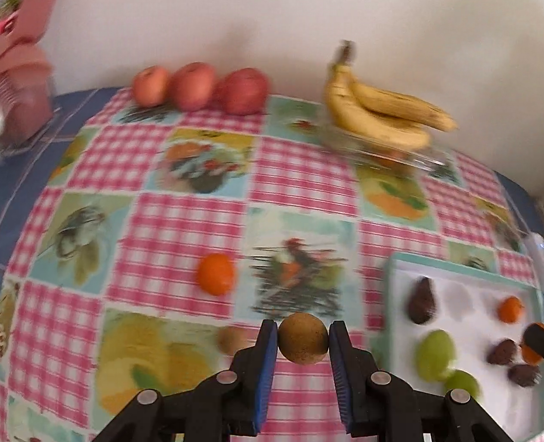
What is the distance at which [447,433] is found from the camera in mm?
41

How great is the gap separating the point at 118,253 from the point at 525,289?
52.7 centimetres

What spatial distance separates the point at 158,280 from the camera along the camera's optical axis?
0.718 ft

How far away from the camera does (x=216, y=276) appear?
20.3 centimetres

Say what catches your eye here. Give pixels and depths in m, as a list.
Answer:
- bench (304, 178): 0.303 m
- brown kiwi (303, 337): 0.109 m

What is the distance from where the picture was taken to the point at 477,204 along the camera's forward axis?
0.355 metres

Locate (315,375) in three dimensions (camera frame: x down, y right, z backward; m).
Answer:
(0.127, 0.034, -0.189)

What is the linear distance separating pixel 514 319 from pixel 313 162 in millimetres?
337

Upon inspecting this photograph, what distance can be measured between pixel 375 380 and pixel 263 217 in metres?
0.214

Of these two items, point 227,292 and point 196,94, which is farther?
point 196,94

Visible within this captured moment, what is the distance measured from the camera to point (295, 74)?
393 millimetres

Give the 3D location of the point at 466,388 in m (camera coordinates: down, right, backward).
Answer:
(0.149, 0.177, -0.156)

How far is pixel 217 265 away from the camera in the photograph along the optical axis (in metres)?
0.206

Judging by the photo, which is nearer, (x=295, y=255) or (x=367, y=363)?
(x=367, y=363)

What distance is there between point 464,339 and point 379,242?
0.152 m

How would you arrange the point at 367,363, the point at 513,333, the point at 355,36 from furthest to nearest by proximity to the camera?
the point at 355,36
the point at 513,333
the point at 367,363

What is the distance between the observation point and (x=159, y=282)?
21.8cm

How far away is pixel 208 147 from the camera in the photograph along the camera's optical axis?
314 mm
